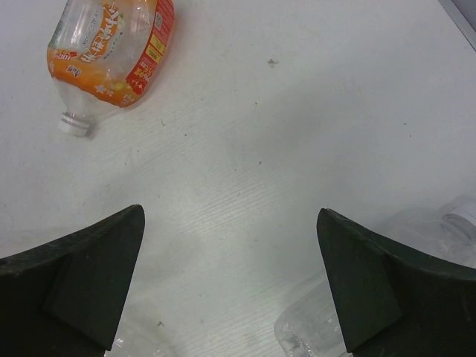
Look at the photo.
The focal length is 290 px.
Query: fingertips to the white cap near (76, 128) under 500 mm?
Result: yes
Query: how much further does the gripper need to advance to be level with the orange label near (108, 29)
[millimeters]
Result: 248
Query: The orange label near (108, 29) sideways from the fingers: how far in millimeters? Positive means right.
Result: -138
